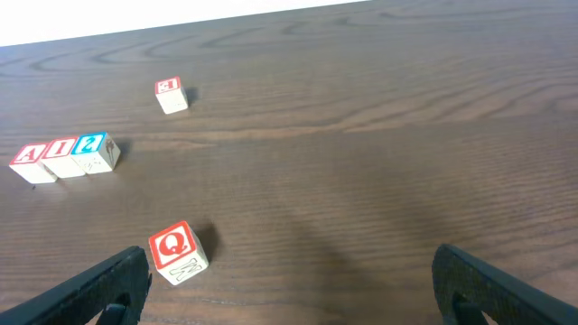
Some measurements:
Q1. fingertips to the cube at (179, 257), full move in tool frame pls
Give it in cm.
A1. left: 7.6 / down: 7.6 / forward: 8.7

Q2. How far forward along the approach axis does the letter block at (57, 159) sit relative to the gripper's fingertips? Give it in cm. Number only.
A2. 19.3

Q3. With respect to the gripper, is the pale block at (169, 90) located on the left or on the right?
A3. left

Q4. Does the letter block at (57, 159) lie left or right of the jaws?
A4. left

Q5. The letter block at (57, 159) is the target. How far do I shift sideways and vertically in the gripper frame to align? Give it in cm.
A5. left: 23.1 / down: 4.8

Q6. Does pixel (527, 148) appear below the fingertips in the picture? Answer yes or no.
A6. no

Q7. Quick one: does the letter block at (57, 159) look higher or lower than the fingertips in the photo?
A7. higher

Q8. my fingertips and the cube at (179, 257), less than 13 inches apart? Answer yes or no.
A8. yes

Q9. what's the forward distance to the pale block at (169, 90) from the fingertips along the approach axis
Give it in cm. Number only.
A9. 28.0

